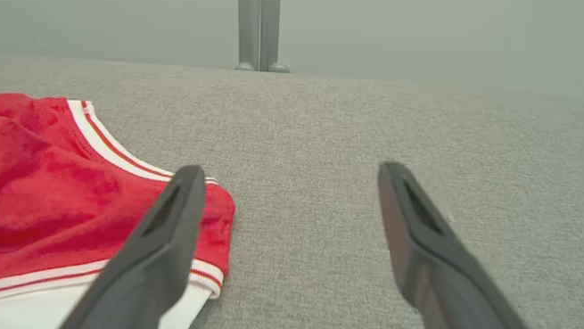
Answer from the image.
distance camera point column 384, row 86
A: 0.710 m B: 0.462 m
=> B
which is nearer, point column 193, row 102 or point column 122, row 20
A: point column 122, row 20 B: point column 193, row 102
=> B
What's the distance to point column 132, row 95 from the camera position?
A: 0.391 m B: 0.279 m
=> A
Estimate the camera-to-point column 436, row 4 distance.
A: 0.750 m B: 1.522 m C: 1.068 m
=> A
